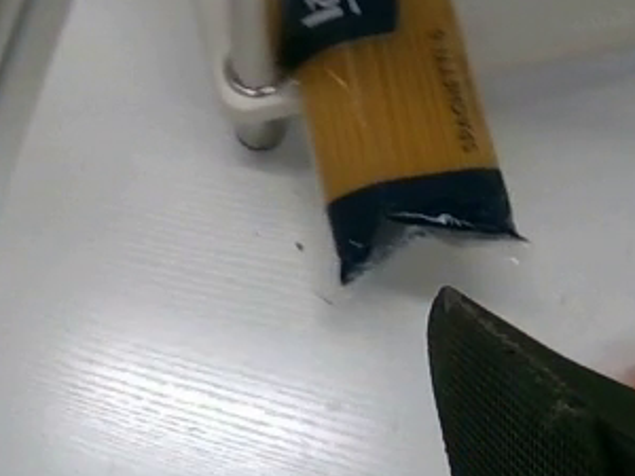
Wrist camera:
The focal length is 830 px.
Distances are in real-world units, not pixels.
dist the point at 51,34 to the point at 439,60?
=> Somewhere around 0.230 metres.
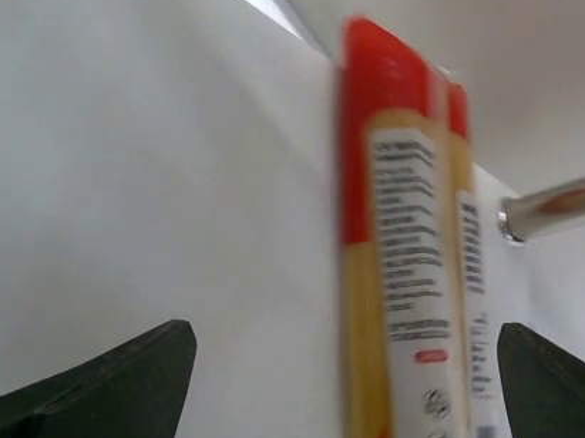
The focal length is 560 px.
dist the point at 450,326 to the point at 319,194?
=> Somewhere around 0.079 metres.
